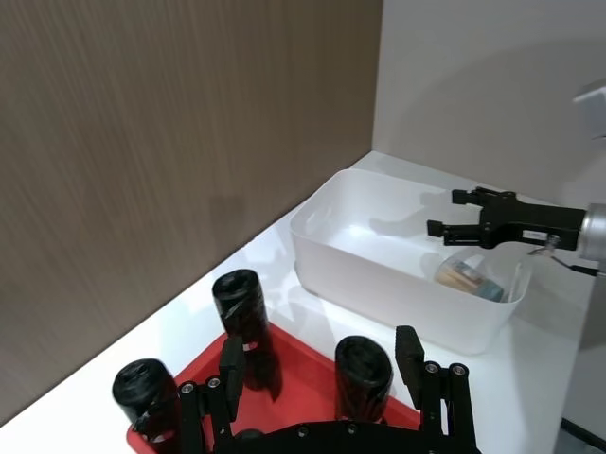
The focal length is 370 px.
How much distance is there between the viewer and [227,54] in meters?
0.487

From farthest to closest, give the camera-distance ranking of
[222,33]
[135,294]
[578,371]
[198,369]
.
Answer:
[578,371]
[135,294]
[222,33]
[198,369]

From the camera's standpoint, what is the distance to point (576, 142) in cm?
64.9

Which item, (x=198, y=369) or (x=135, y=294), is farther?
(x=135, y=294)

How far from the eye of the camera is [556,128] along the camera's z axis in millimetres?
657

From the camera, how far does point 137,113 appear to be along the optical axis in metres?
0.420

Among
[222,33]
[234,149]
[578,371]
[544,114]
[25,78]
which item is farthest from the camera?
[578,371]

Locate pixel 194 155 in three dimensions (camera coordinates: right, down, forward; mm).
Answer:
(-150, -89, 505)

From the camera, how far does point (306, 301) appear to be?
1.821 feet

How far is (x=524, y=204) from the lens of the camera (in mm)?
415

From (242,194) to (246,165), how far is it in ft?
0.165

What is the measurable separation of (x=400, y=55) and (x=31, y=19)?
2.102 feet

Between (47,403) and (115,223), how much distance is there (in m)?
0.235

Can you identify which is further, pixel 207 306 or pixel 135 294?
pixel 207 306

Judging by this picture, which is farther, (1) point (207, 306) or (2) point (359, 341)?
(1) point (207, 306)

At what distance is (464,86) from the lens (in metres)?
0.717

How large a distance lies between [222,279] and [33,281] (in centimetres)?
21.0

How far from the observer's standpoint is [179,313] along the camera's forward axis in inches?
21.75

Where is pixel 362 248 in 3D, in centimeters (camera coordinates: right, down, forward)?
(9.8, 4.6, 63.7)

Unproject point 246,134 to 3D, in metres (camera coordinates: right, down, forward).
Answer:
(-0.089, -0.132, 0.568)

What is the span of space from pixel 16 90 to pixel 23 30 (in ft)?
0.165

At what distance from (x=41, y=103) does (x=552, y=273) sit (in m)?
0.699

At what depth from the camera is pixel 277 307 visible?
0.548m
